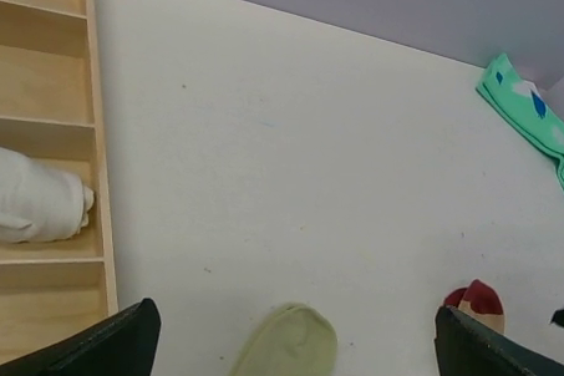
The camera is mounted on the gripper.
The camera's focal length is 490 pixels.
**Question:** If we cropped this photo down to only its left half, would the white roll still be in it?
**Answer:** yes

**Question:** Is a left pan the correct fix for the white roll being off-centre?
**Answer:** yes

